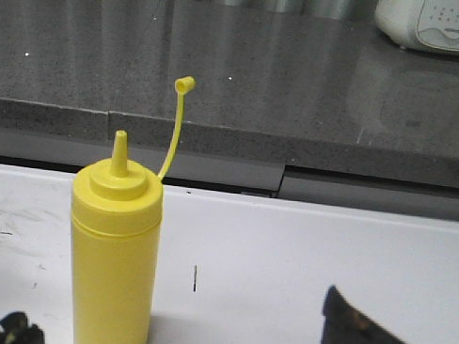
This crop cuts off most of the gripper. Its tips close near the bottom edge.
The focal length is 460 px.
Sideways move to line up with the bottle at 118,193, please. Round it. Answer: 0.04 m to the left, roughly.
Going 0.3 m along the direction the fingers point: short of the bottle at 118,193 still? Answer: no
